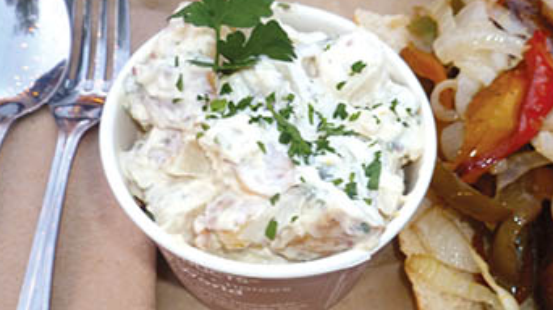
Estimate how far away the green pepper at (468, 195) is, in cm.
21.4
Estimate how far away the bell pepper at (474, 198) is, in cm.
21.4
